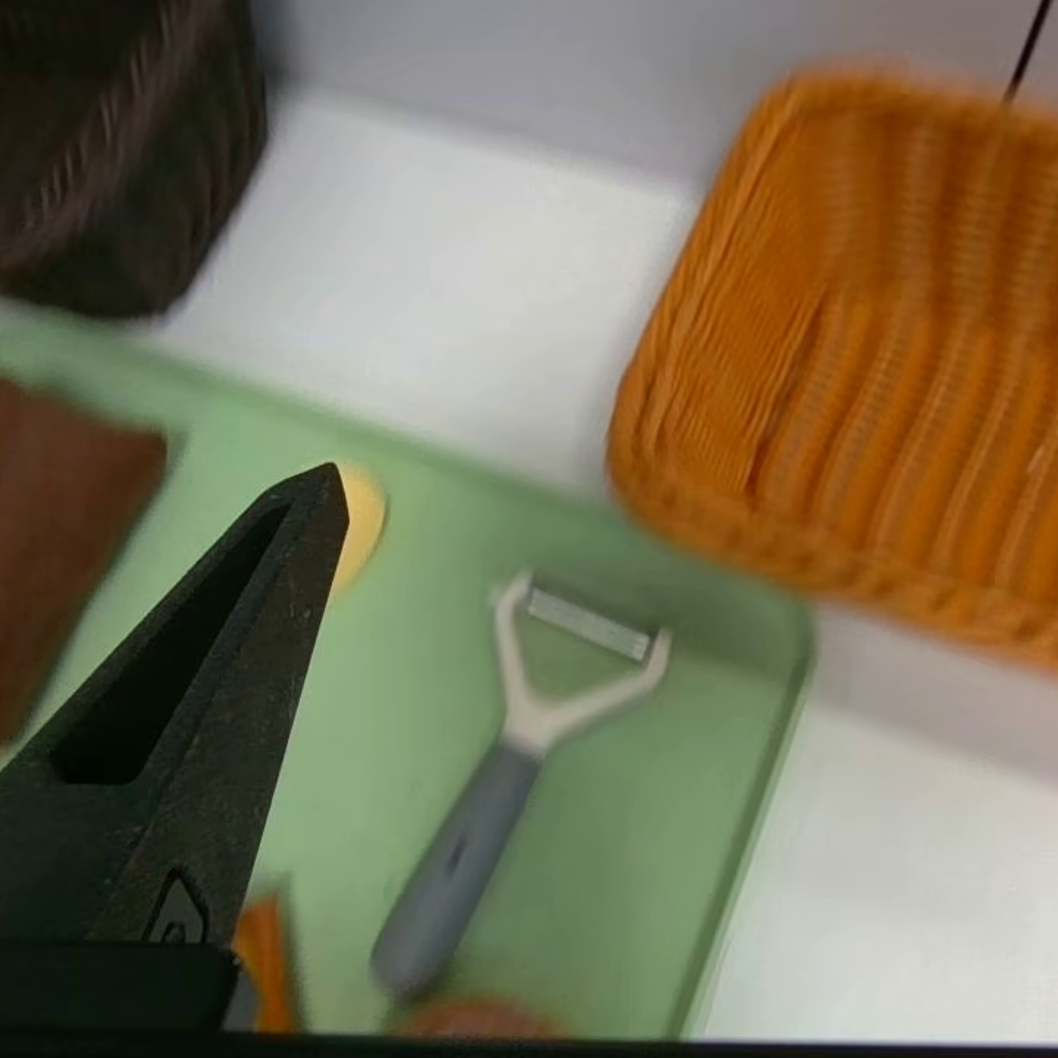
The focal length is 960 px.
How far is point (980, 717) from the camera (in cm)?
33.8
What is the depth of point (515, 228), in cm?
45.0
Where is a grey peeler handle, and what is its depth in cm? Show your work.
Position in the image: (425, 923)
Edges: (390, 992), (519, 749)
Apparent span = sqrt((519 - 390)^2 + (992 - 749)^2) = 275 px
True span ≈ 8.5 cm
Depth = focal length * true span / apparent span = 960 * 8.5 / 275 = 29.7 cm
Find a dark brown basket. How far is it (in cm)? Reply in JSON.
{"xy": [2, 144], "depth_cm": 48.5}
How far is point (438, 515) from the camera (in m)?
0.380
